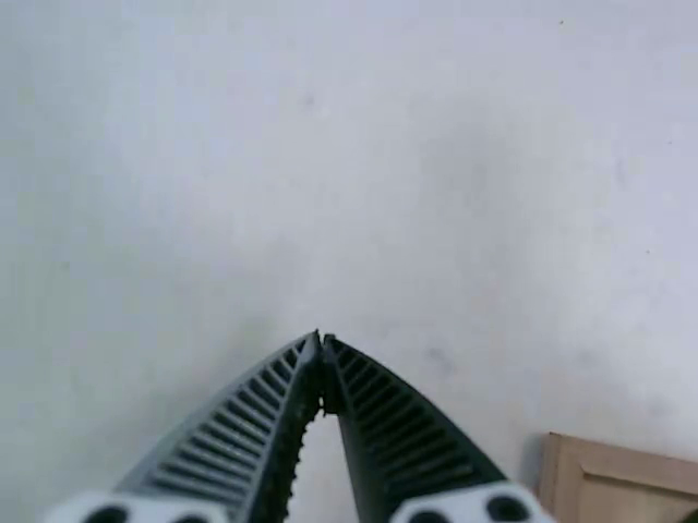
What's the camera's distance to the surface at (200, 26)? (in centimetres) Maybe 16.0 centimetres.
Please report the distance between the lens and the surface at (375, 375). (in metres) The camera is 0.101 metres from the surface at (375, 375).
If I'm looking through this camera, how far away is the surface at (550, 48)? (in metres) I'd estimate 0.174 metres.
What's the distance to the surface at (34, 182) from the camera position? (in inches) It's 5.7 inches away.
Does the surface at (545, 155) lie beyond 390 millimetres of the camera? No.
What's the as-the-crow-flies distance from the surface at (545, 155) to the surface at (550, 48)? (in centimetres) Around 4.0 centimetres, point to point.
